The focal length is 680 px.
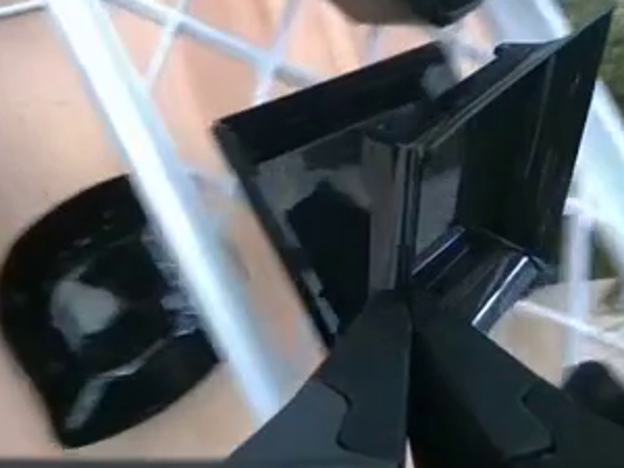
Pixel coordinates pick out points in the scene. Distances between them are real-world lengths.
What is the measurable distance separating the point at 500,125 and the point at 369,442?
0.086m

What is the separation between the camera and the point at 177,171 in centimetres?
14.6

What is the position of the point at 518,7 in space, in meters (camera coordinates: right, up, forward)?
(0.062, 0.068, 0.198)

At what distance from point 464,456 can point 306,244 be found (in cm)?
6.8

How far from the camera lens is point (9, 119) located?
287 mm

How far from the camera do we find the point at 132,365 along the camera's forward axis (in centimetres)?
25.8

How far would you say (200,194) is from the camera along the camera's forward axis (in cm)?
14.7

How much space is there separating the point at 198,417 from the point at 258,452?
23.1 cm

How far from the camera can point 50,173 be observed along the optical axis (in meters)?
0.287

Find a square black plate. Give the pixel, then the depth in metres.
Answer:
[408,161], 0.108 metres

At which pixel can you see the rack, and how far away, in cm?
[148, 132], 14.6 cm

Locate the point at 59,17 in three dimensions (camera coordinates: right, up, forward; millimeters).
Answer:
(-55, 47, 149)

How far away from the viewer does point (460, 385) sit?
0.246 ft

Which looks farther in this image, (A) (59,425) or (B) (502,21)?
(A) (59,425)

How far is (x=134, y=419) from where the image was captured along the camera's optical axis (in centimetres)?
24.9

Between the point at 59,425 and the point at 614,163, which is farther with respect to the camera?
the point at 59,425

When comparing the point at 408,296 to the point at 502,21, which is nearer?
the point at 408,296

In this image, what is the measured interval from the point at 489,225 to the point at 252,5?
25.4 cm

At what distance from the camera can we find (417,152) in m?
0.108
